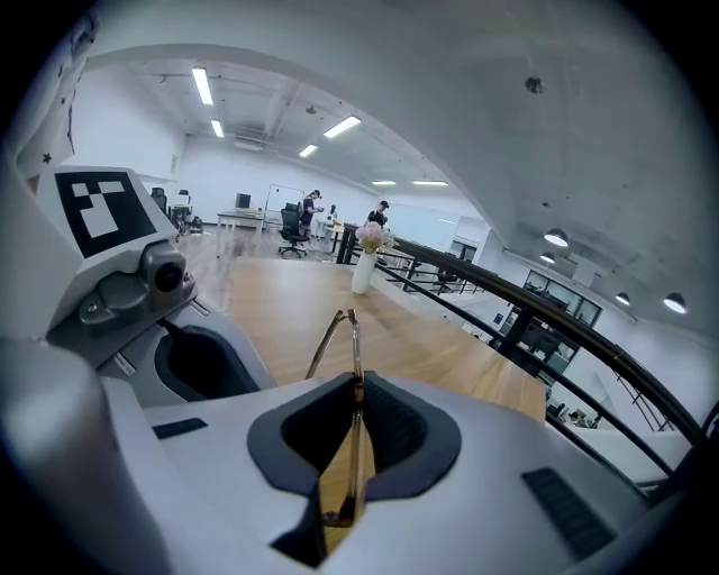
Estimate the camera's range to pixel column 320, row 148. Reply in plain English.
About 4.37 meters from the camera.
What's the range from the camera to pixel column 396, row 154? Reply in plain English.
The camera is 3.99 meters from pixel column 396, row 154.
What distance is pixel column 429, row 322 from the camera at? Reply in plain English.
That's 0.64 meters.
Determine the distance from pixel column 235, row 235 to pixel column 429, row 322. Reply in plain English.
Just about 5.52 meters.
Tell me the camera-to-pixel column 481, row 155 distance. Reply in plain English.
The camera is 1.88 meters from pixel column 481, row 155.
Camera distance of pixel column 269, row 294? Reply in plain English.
Estimated at 0.51 meters.
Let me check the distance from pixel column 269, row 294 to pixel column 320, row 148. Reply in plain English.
Straight line: 5.90 meters.
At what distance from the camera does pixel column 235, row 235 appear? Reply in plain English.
About 4.17 meters from the camera.
